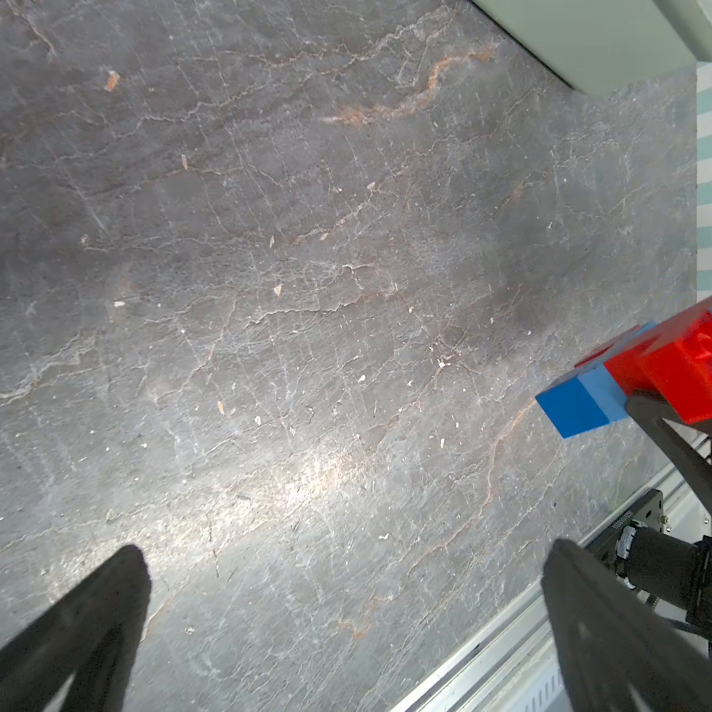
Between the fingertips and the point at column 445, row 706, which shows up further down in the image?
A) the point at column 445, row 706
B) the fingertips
A) the point at column 445, row 706
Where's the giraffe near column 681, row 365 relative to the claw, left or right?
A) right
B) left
A) right
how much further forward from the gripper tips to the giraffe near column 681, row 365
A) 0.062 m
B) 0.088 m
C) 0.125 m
B) 0.088 m
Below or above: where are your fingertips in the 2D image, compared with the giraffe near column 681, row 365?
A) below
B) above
A) below
